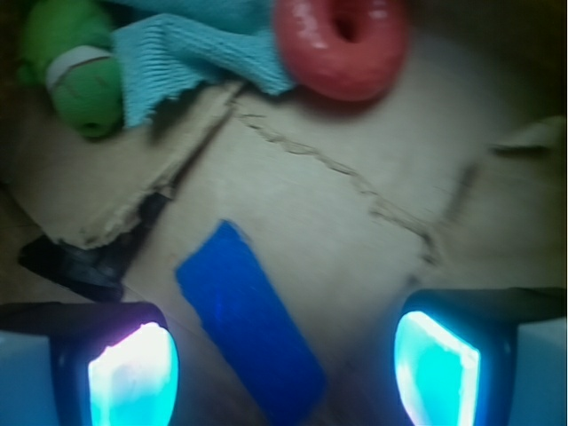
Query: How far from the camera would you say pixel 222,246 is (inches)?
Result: 4.4 inches
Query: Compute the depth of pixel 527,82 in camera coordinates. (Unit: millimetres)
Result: 115 millimetres
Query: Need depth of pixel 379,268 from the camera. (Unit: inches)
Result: 4.8 inches
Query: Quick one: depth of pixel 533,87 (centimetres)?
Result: 11.5 centimetres
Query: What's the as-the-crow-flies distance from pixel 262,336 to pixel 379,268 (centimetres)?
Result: 5.7 centimetres
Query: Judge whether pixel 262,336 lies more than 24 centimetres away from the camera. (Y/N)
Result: N
